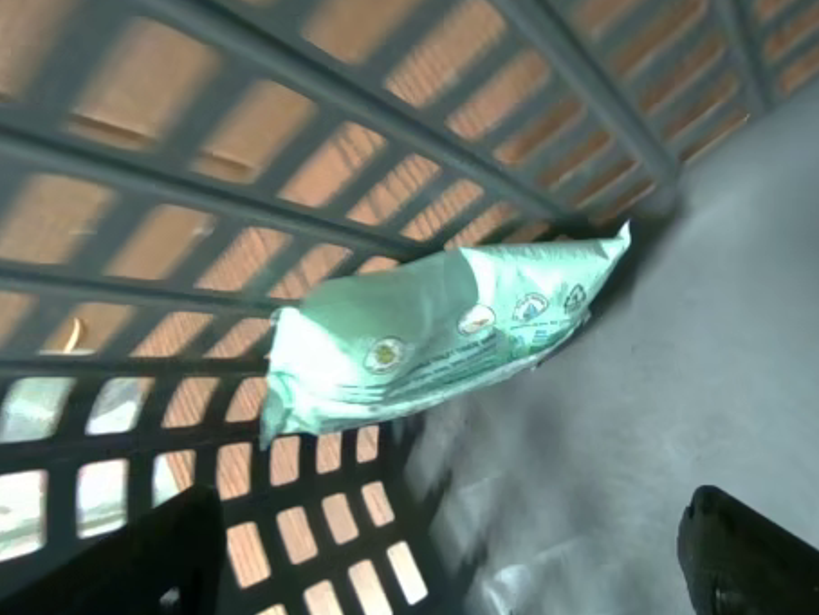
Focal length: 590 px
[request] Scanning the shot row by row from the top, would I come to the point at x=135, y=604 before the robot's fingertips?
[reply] nope
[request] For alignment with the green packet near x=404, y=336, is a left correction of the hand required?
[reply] yep
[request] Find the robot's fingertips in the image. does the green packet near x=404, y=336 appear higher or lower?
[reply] higher
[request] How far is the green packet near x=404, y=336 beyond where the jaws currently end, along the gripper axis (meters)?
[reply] 0.079 m
